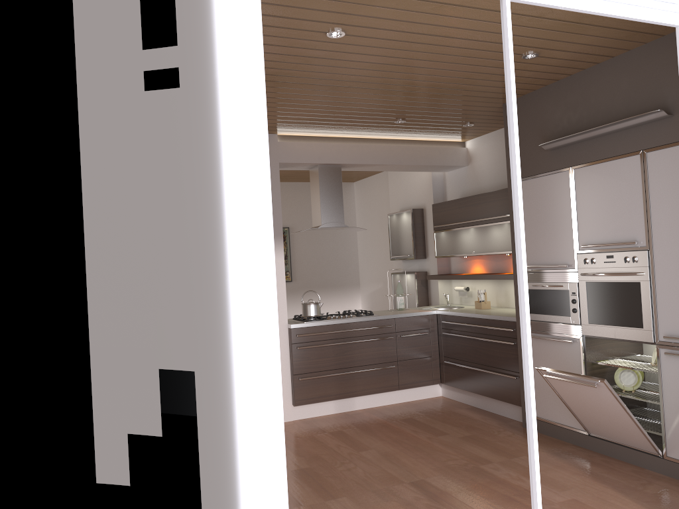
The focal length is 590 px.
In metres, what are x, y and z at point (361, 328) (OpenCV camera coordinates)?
(0.21, 0.72, 5.70)

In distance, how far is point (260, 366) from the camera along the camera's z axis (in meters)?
1.90

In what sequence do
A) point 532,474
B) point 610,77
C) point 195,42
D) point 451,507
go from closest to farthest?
1. point 195,42
2. point 532,474
3. point 451,507
4. point 610,77

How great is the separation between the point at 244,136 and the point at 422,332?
443cm

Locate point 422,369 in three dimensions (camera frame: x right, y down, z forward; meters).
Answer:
(0.85, 1.17, 5.99)

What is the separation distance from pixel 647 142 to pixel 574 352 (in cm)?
158

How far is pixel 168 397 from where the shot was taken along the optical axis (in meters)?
1.76

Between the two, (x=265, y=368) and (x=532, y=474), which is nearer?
(x=265, y=368)

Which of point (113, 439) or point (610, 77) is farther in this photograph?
point (610, 77)

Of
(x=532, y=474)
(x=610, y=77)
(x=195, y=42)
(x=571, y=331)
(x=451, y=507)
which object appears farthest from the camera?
(x=571, y=331)

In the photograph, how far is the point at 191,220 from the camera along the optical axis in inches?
71.2

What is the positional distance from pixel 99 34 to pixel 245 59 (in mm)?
440

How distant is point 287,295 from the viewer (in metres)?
8.61

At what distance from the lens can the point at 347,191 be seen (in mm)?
9050

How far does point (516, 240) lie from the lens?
2387mm

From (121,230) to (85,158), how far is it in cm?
23

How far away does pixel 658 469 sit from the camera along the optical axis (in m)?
3.72

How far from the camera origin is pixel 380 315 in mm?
5919

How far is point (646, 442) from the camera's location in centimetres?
372

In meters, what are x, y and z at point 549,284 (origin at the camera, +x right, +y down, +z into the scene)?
(1.62, 0.23, 4.53)

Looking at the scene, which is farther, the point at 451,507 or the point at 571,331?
the point at 571,331

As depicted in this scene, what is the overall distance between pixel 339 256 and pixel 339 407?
11.7 feet

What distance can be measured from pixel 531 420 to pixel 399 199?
5.36 meters
